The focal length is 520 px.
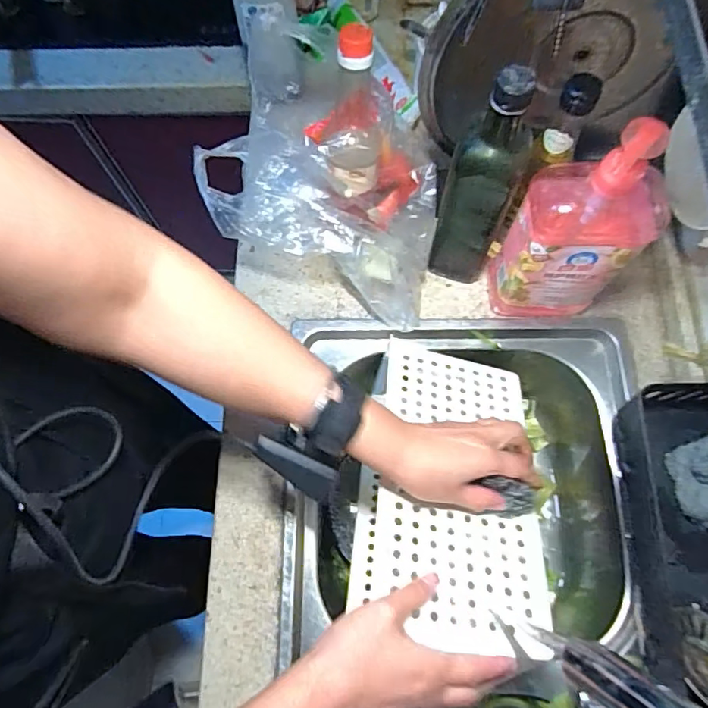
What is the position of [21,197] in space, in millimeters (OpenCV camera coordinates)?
(-151, -71, 235)

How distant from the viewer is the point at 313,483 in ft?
1.344

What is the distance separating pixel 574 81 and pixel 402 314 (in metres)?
0.288

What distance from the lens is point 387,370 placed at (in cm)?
63.3

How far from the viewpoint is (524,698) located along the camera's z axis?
1.764ft

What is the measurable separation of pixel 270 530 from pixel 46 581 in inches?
10.89

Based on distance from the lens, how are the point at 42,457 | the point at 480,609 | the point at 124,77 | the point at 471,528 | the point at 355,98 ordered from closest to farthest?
the point at 42,457 → the point at 480,609 → the point at 471,528 → the point at 355,98 → the point at 124,77

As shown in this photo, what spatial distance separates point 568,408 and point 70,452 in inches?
23.78

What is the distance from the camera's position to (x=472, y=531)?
47.2 centimetres

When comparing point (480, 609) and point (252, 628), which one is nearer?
point (480, 609)

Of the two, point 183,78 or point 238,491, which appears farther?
point 183,78

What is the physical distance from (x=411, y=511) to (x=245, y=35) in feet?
2.010

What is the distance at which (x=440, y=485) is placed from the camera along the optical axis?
0.433 m

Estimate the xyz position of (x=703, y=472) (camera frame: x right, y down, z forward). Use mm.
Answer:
(281, 95, 416)

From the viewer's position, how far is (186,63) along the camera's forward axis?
79.0 cm

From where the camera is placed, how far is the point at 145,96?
2.605ft

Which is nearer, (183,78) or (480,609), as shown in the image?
(480,609)

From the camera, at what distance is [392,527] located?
17.96 inches

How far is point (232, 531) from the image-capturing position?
1.855 ft

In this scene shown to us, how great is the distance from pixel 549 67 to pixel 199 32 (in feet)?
1.808

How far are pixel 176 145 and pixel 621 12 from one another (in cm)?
74.7

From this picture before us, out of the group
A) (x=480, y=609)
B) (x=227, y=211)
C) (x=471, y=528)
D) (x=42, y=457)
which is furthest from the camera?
(x=227, y=211)

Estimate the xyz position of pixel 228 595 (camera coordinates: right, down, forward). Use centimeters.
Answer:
(-13.1, 25.3, 54.3)
